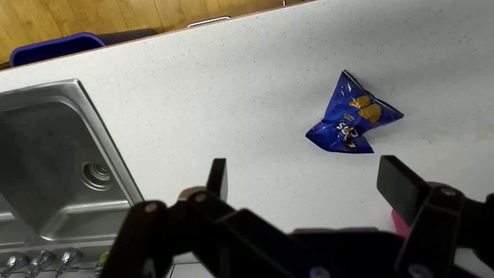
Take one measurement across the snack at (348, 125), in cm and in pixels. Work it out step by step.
True size ≈ 12.6 cm
Opposite edges: (329, 151), (372, 94)
Size in the image = sqrt((372 - 329)^2 + (151 - 94)^2) = 71 px
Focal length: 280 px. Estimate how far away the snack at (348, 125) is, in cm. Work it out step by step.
Depth = focal length * true size / size in the image = 280 * 12.6 / 71 = 49.7 cm
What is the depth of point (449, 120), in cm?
54.0
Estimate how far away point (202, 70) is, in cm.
54.1
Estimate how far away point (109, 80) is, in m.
0.57
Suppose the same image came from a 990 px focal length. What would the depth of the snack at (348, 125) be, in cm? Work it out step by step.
Depth = focal length * true size / size in the image = 990 * 12.6 / 71 = 175.7 cm
